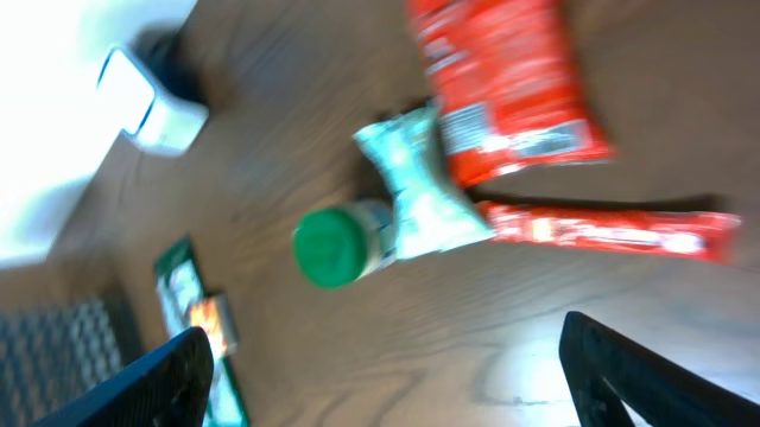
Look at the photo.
> How far must the end effector move forward until its tips are level with the packet @ (518, 125)?
Approximately 192 mm
> Where does the packet @ (518, 125) sit laterally compared with the fingertips?
95 mm to the right
> Up or down, in the image from the gripper's camera, to point the fingers at the packet @ (518, 125)?
Up
